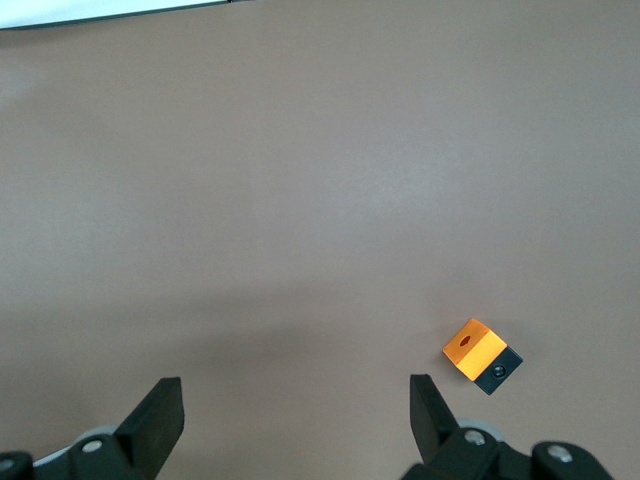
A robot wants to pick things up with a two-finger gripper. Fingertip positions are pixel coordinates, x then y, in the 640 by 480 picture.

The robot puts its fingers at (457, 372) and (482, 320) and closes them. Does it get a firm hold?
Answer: Yes

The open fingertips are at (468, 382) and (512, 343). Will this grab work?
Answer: Yes

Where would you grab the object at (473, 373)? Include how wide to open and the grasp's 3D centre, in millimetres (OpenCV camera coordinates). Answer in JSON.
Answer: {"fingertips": [[460, 374], [502, 335]], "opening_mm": 84, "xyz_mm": [234, 168, 567]}

